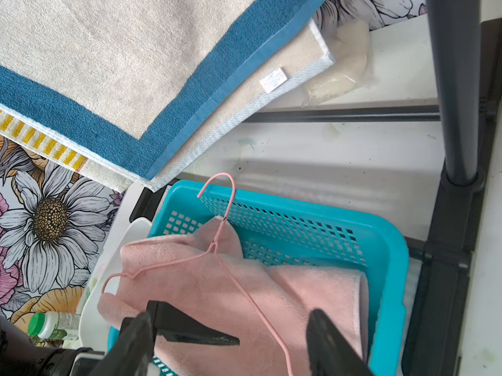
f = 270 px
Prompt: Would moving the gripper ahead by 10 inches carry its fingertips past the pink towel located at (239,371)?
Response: yes

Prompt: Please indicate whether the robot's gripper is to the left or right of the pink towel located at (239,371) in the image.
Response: left

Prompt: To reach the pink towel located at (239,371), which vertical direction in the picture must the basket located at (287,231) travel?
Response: down

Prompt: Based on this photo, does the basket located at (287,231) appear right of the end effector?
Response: yes

